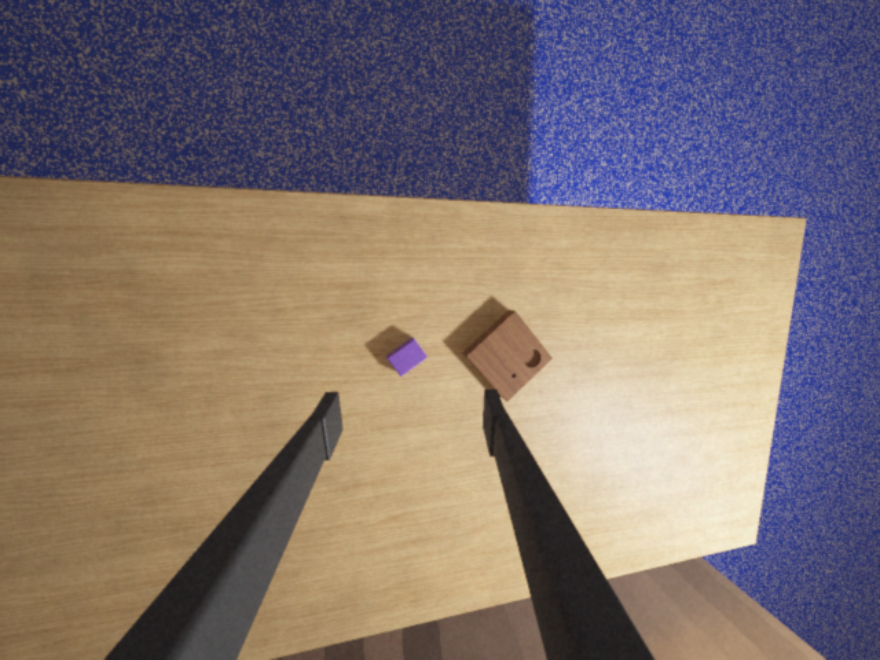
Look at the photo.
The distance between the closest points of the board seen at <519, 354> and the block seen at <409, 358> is 0.047 m.
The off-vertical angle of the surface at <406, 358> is 90 deg.
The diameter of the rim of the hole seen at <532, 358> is 0.025 m.
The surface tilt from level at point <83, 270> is 0 deg.
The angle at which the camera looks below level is 75 deg.
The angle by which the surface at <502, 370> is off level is 0 deg.
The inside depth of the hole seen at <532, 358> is 0.007 m.
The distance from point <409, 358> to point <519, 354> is 0.140 m.
